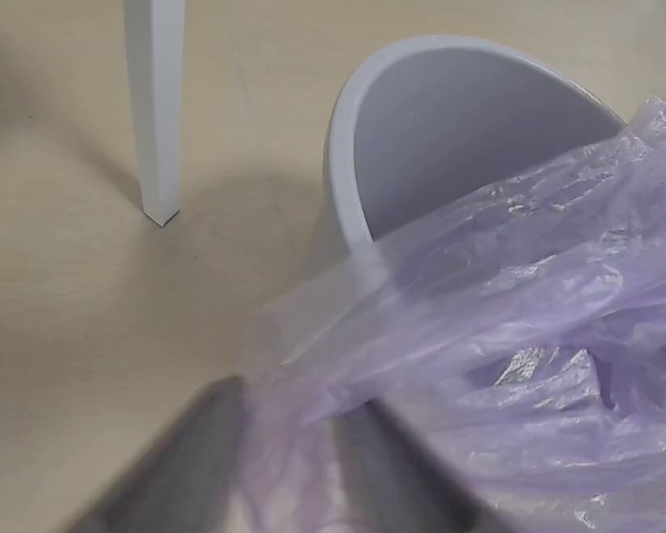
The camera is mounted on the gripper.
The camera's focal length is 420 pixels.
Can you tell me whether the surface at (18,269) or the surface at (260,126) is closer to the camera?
The surface at (18,269).
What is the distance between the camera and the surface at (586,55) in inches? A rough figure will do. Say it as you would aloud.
Thirty-two inches.
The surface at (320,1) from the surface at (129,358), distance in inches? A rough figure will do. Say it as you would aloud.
Twenty-four inches.
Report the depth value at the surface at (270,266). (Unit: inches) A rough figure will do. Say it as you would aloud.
Fifteen inches.
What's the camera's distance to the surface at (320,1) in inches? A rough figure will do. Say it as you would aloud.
Twenty-three inches.
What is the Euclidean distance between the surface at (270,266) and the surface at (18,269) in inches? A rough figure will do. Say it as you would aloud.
Nine inches.
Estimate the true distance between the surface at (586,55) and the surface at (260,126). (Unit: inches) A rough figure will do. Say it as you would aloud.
Thirty-three inches.
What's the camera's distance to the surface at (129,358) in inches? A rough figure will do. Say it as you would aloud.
Twelve inches.
